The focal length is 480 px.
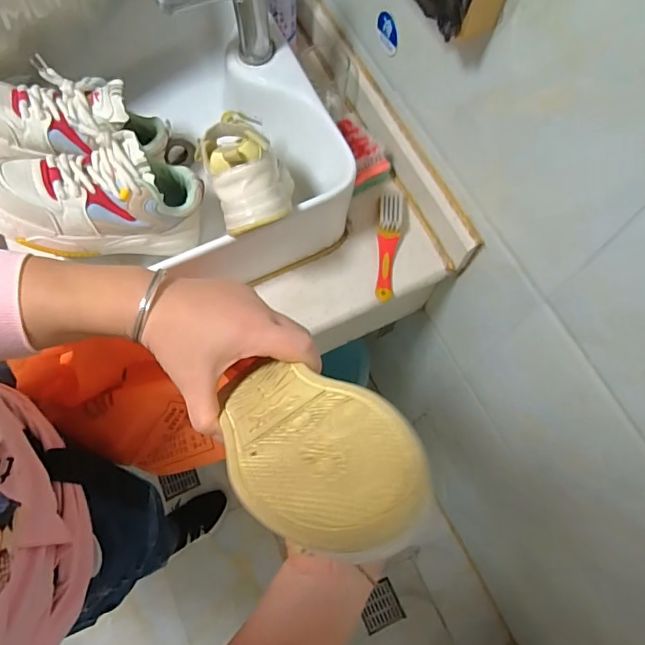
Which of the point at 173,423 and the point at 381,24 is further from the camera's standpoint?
the point at 381,24

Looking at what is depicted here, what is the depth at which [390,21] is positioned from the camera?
25.55 inches

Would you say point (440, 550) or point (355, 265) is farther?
point (440, 550)

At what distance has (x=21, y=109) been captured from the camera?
1.728ft

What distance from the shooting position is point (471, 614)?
3.894ft

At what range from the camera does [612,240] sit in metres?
0.446

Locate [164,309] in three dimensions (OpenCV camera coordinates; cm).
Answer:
(-11.0, -0.8, 32.9)

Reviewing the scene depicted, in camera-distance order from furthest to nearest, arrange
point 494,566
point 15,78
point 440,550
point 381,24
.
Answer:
1. point 440,550
2. point 494,566
3. point 381,24
4. point 15,78

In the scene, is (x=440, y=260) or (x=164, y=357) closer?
(x=164, y=357)

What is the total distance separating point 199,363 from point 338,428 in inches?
4.66

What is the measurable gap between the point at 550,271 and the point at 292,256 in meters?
0.308

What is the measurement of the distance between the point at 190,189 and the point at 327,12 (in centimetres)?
44.8

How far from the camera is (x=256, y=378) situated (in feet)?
1.164

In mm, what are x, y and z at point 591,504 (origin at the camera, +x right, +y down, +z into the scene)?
(370, 255, 674)

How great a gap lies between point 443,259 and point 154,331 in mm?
471

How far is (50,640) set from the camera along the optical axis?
0.402 m

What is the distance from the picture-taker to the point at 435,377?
0.961 meters

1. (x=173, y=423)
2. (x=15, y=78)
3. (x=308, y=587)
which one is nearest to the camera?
(x=308, y=587)

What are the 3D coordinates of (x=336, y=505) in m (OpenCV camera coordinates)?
(0.006, 0.088, 0.224)

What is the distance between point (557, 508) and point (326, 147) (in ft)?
2.098

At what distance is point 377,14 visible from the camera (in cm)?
66.2

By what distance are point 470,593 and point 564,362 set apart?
0.886m

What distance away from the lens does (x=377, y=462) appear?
23.4 cm
